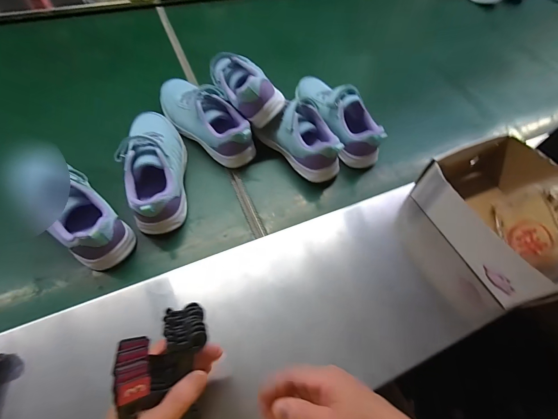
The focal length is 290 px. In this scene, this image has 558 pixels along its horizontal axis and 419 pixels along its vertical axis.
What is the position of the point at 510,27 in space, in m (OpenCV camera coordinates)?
(0.888, -0.695, 1.091)

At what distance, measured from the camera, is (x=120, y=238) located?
1.374 feet

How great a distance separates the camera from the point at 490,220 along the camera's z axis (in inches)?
19.64

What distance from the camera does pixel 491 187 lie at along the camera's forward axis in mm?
531

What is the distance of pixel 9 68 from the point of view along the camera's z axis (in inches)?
35.98

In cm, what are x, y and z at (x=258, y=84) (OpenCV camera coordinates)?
(-3.4, -20.9, 47.6)

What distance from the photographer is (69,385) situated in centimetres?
34.0

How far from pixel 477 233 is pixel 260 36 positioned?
80.8 cm

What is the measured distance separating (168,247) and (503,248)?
0.481 metres

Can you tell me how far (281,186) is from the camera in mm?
526

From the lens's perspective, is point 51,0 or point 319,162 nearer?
point 319,162

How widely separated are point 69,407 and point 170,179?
307 millimetres

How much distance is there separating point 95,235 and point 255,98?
0.314 metres

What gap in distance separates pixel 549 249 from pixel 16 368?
2.337ft

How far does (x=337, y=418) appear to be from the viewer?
0.243 meters

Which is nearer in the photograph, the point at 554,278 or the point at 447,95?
the point at 554,278

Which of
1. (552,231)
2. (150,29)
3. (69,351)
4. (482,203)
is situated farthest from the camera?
(150,29)

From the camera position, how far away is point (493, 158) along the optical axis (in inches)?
20.54

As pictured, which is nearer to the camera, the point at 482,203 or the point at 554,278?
the point at 554,278

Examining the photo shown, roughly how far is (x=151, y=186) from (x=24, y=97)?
0.961 m

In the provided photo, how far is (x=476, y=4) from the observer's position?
1083 mm

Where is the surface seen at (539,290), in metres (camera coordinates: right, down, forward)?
(0.329, 0.102, 0.360)

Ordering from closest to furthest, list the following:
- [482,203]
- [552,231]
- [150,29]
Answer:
[552,231] < [482,203] < [150,29]
